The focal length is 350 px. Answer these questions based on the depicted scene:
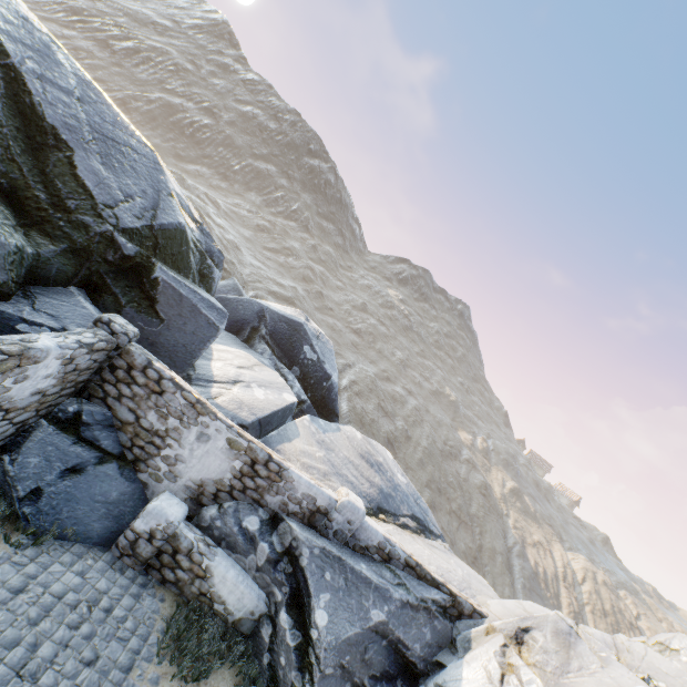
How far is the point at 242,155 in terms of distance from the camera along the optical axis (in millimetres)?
71920

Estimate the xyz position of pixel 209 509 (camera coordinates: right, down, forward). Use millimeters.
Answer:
(-2872, 3554, 7610)

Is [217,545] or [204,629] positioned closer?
[204,629]

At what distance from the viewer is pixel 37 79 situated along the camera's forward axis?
27.0 ft

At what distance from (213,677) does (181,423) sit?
4.44 metres

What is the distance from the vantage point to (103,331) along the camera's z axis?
6.89 metres

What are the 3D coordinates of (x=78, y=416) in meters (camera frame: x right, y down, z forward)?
(-5.15, 1.40, 6.85)

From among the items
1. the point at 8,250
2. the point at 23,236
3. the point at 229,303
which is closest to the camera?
the point at 8,250

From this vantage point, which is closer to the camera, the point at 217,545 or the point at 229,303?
the point at 217,545

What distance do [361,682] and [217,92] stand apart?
3724 inches

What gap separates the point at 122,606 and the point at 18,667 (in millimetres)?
1597

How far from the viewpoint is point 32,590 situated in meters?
5.34

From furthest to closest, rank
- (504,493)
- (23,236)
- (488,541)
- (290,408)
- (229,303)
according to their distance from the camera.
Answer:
(504,493) > (488,541) > (229,303) > (290,408) > (23,236)

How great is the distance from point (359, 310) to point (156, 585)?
59.4 metres

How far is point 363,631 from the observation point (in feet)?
22.6

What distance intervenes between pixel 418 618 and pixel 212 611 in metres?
4.33

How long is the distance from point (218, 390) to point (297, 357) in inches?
268

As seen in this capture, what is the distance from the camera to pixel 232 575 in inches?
277

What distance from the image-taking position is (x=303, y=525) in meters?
7.93

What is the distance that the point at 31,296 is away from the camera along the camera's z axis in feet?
24.7

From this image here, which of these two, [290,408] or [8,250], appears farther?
[290,408]

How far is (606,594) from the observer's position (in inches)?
1781

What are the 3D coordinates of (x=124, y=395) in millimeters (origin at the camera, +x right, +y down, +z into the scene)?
(-4481, 1053, 7236)
